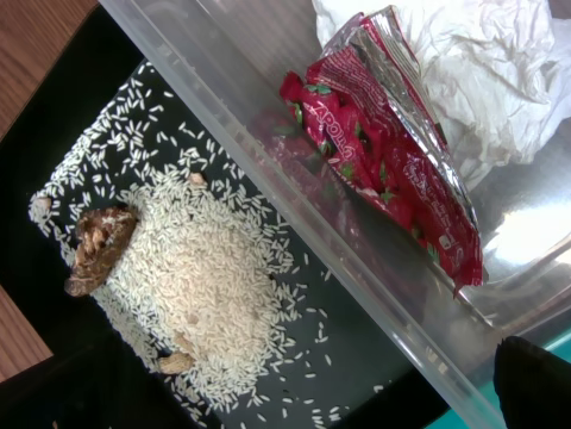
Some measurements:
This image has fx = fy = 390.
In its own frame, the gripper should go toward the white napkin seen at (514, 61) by 0.086 m right and 0.059 m up.
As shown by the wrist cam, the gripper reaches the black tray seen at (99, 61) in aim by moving up.
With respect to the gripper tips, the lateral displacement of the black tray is 0.126 m left.
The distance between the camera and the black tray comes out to 0.227 m.
